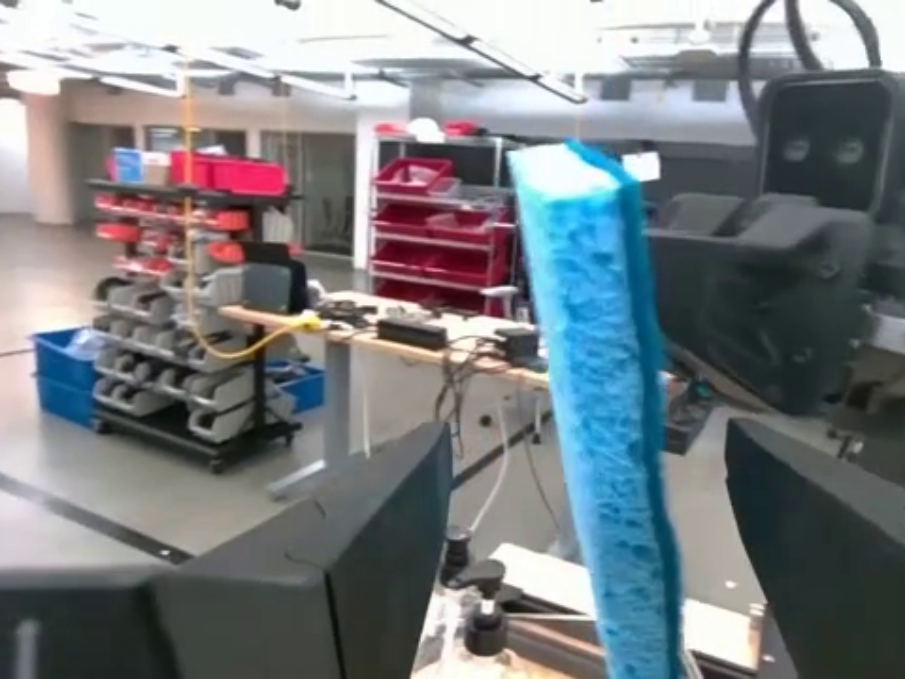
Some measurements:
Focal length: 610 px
**Question:** image from the wrist: is it up or down to get on the sponge
**Answer:** Up.

**Question:** In this picture, how far from the camera is the sponge? Round it. Don't use digits.
**Answer:** Nine centimetres.

